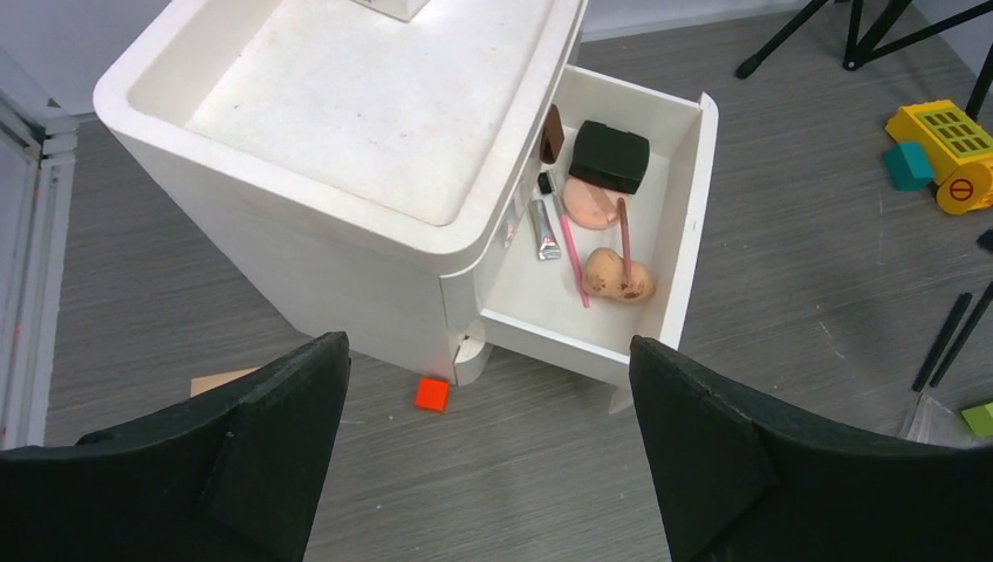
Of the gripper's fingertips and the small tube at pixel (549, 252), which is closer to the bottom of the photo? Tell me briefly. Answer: The gripper's fingertips are closer to the bottom edge than the small tube at pixel (549, 252).
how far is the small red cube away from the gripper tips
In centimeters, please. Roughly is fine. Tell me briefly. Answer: Roughly 30 cm.
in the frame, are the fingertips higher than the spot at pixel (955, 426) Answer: Yes.
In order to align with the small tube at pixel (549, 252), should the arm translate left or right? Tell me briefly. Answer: My answer: right.
